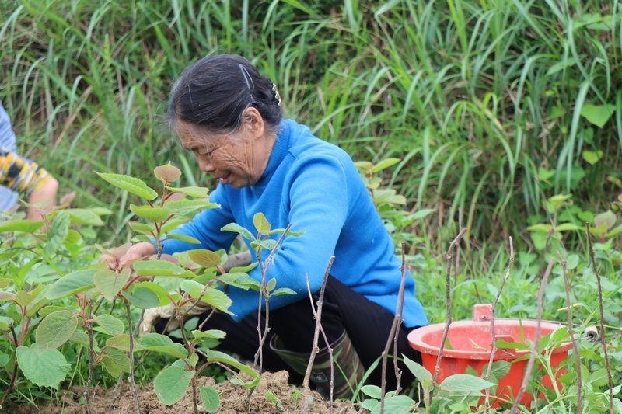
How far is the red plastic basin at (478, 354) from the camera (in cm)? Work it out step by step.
Opposite edges: (412, 331), (564, 373)
True span ≈ 25.1 cm
Span in pixels = √((564 - 412)² + (373 - 331)²) = 158 px
Focal length ≈ 1950 px
Distance from the camera = focal length × true span / span in pixels = 1950 × 25.1 / 158 = 309.8 cm
